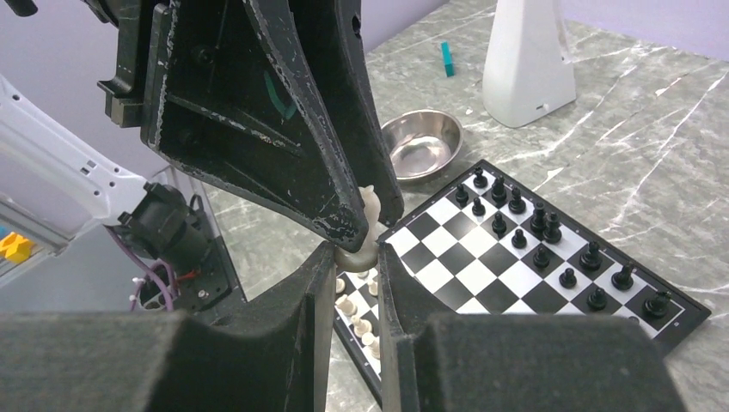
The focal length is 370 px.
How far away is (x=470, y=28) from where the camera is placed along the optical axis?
73.7cm

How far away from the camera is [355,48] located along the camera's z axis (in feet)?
0.477

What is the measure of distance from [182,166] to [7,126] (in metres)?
0.375

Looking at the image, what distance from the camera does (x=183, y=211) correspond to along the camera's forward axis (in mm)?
508

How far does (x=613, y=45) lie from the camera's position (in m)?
0.580

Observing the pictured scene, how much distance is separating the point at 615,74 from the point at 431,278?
418 mm

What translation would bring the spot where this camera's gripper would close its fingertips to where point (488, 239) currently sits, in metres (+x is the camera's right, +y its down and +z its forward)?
(0.140, 0.022, 0.277)

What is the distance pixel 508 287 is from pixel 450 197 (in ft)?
0.457

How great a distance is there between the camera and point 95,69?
0.619 m

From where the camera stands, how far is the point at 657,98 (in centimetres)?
49.2

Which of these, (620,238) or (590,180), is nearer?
(620,238)

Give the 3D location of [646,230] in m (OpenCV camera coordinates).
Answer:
(0.292, 0.028, 0.393)

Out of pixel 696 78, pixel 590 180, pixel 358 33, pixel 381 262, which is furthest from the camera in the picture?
pixel 696 78

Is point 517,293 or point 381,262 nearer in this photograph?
point 381,262

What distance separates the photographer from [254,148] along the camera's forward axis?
0.132m

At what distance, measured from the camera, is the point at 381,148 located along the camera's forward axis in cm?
14.4

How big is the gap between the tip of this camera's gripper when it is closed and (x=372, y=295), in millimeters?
292

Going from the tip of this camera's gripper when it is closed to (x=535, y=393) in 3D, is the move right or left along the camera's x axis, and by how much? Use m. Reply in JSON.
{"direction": "right", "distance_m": 0.019}

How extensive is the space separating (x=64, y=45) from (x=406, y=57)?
578 millimetres

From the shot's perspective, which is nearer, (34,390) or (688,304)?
(34,390)

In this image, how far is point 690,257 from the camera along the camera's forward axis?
363 millimetres

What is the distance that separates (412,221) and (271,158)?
1.182 feet

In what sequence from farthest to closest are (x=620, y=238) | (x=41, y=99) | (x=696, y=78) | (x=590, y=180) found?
(x=41, y=99)
(x=696, y=78)
(x=590, y=180)
(x=620, y=238)

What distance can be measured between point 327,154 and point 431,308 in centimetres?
6.2

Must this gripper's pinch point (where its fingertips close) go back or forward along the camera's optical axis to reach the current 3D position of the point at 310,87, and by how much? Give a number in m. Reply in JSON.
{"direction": "back", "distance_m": 0.029}

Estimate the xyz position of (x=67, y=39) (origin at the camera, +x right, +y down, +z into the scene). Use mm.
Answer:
(-476, -258, 579)

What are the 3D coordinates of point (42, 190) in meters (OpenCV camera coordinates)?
(-0.592, -0.024, 0.664)
